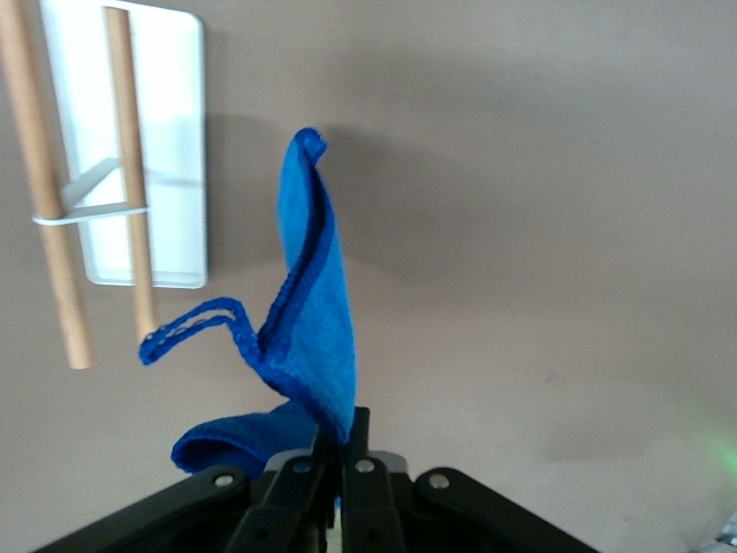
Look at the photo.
Question: Which one's nearer, the towel at (317, 312) or the white bracket at (104, 211)? Reply in plain English.
Answer: Of the towel at (317, 312) and the white bracket at (104, 211), the shallower in depth is the towel.

Question: The point at (250, 239) or the point at (112, 138): which one is farther away from the camera? Reply in plain English.
Answer: Of the point at (250, 239) and the point at (112, 138), the one farther from the camera is the point at (250, 239).

Question: depth of the point at (624, 507)
(in millimetres) Reply in plain English.
Answer: The distance between the lens and the point at (624, 507) is 807 mm.

Question: distance camera the point at (96, 341)
(in millimetres) Reply in plain English.
Answer: Along the camera's viewing axis, the point at (96, 341) is 463 mm out.

